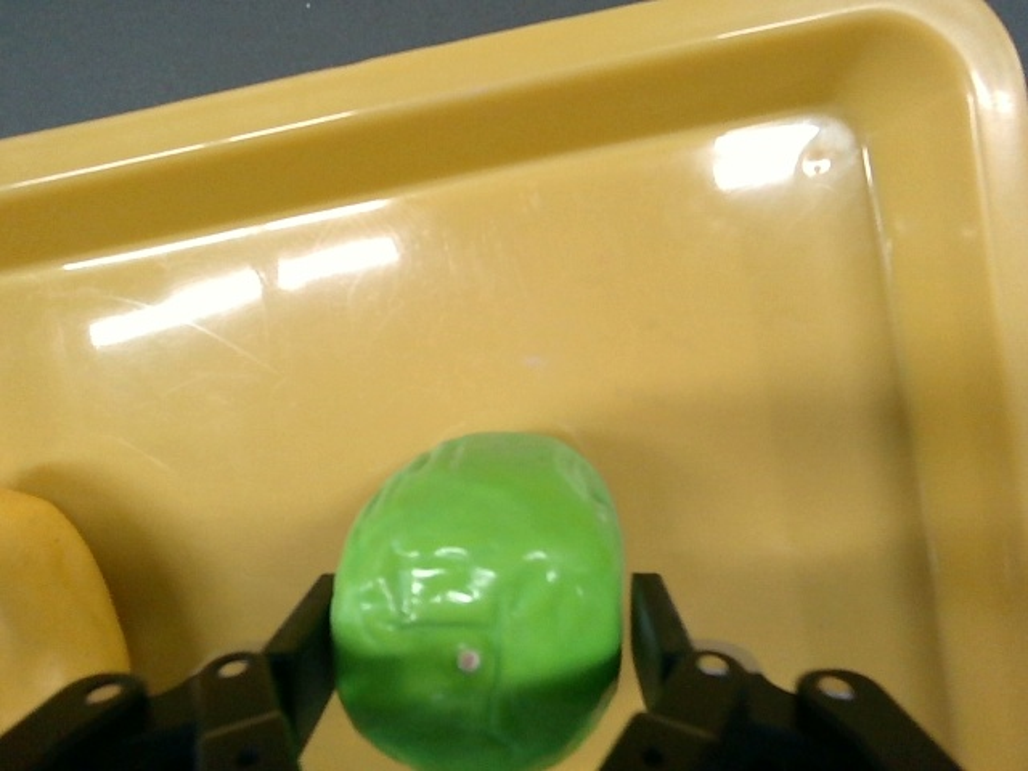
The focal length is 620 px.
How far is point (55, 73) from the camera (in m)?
0.182
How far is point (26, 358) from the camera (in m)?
0.187
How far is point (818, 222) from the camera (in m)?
0.177
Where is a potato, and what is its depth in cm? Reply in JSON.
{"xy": [48, 596], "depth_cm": 15.4}
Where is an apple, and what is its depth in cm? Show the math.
Position in the image: (477, 599)
Edges: (331, 601), (622, 601)
Size in pixels = 622 - 331 = 291 px
True size ~ 5.9 cm
Distance from the camera = focal length * true size / size in pixels = 620 * 5.9 / 291 = 12.6 cm
